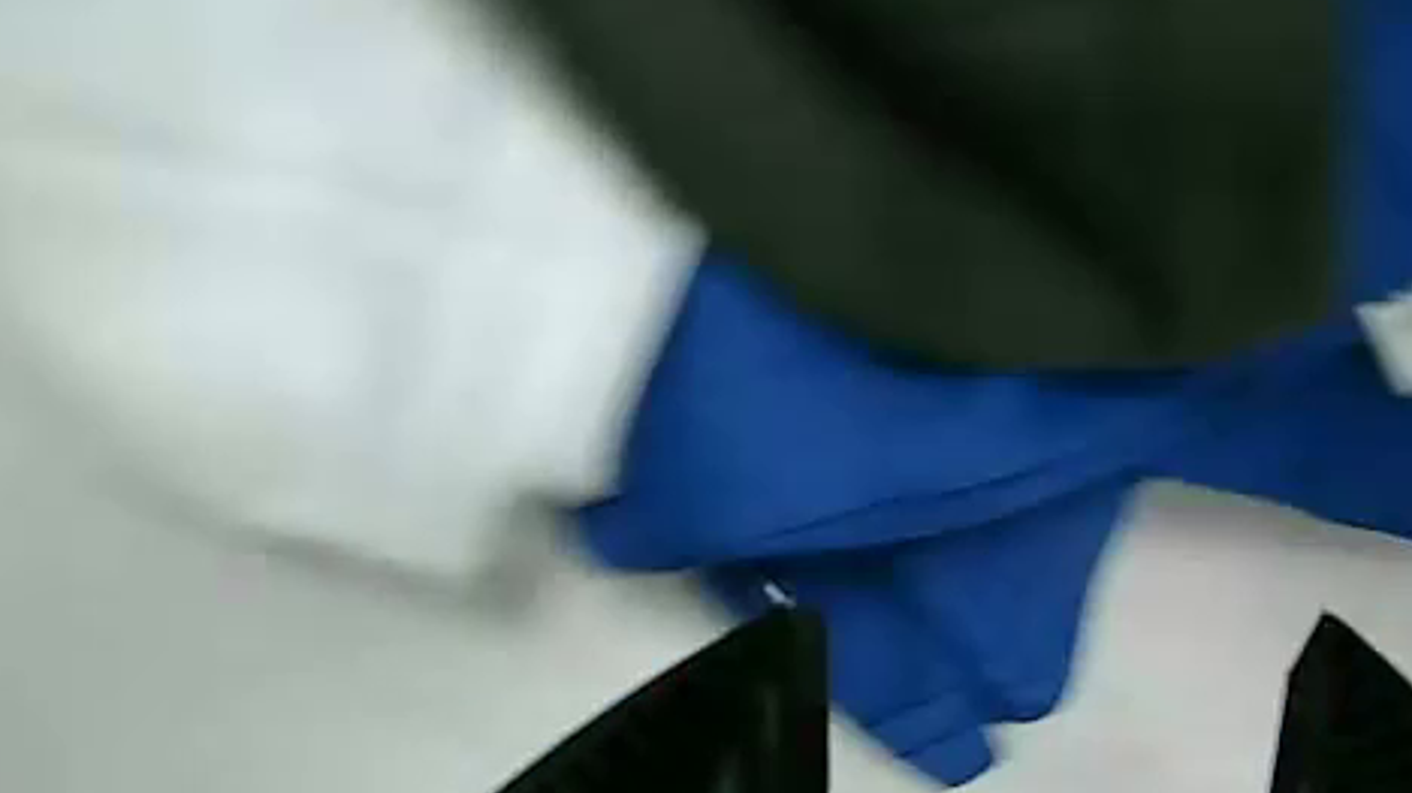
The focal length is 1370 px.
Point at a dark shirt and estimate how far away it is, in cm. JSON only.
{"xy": [954, 37], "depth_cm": 17.0}
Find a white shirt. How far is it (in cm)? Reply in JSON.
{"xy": [294, 278], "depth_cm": 18.9}
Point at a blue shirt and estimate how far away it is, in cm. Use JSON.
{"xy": [1135, 462], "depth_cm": 19.4}
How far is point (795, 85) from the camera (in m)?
0.177
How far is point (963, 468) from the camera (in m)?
0.194
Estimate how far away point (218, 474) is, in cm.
20.2
